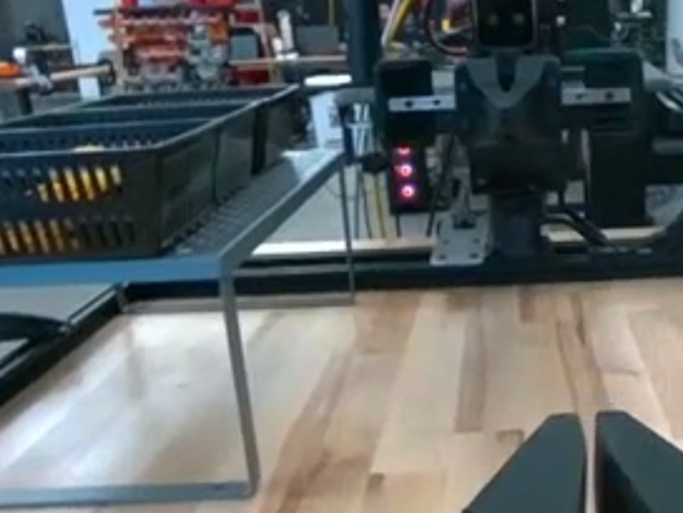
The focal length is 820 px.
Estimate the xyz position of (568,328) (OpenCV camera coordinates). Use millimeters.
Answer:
(180, 56, 625)

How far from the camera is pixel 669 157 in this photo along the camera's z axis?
40.39 inches

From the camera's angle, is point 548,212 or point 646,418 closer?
point 646,418

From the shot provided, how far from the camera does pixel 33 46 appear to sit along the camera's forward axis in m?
4.775

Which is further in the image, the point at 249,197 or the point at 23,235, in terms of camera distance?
the point at 249,197

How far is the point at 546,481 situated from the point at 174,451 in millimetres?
466

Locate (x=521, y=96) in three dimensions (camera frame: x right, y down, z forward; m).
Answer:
(0.116, -0.104, 0.521)

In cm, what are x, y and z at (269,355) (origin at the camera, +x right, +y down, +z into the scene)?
(-5.2, 7.7, 65.1)

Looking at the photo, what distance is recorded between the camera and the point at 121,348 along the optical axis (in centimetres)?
70.1

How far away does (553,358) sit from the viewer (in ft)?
1.889

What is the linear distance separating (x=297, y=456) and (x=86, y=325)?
1.016 ft

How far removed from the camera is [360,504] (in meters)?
0.432

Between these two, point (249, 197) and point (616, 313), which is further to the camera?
point (616, 313)

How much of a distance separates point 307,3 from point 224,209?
4.172 meters

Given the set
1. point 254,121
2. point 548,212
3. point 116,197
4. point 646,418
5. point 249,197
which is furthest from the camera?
point 548,212

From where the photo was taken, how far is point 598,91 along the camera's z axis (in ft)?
1.833

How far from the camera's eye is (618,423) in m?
0.096

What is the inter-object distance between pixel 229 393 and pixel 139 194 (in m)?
0.225

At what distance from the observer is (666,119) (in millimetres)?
1027

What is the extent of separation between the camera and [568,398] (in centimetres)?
51.2

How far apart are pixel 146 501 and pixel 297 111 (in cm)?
35.2

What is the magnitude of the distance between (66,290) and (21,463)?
0.281 m

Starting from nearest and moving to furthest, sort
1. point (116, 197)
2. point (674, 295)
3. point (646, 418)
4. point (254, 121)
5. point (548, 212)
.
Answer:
point (116, 197) → point (646, 418) → point (254, 121) → point (674, 295) → point (548, 212)
